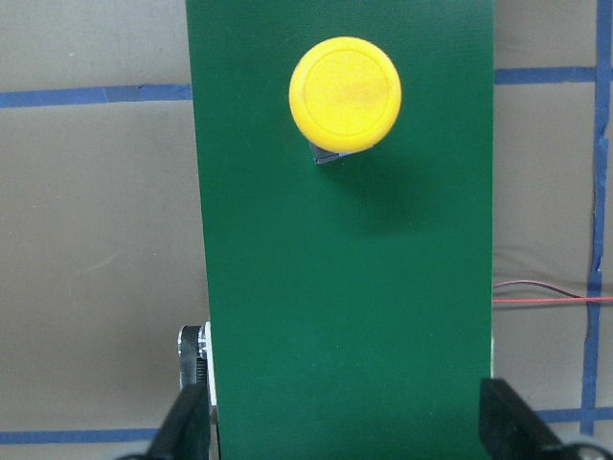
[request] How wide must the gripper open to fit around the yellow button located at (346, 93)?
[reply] Just about 0.037 meters.
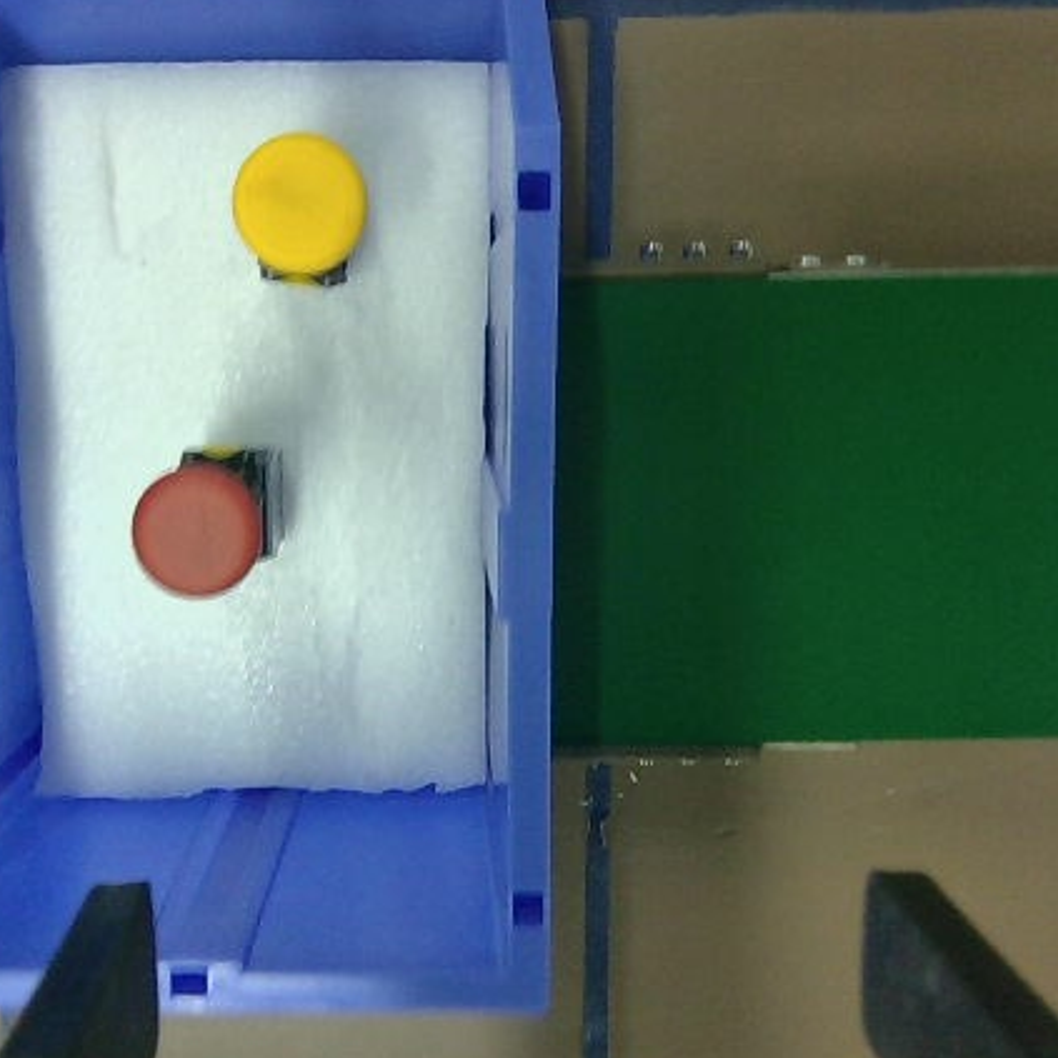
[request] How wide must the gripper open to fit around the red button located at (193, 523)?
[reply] Just about 0.037 meters.
